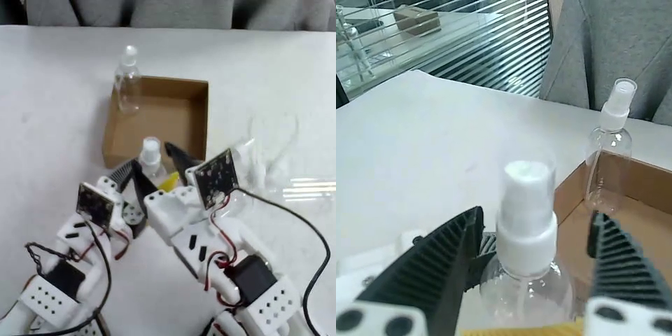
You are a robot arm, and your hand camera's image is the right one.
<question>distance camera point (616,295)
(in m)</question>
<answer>The range from the camera to point (616,295) is 0.083 metres.</answer>
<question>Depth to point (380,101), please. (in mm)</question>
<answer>From the viewpoint of this photo, point (380,101) is 613 millimetres away.</answer>
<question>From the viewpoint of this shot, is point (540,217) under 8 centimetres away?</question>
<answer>No</answer>
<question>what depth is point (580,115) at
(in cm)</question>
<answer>In this image, the depth of point (580,115) is roughly 49.9 centimetres.</answer>
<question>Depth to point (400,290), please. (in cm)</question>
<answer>From where the picture was taken, point (400,290) is about 8.5 centimetres away.</answer>
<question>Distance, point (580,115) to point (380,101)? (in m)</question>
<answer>The vector from point (580,115) to point (380,101) has a length of 0.381 metres.</answer>
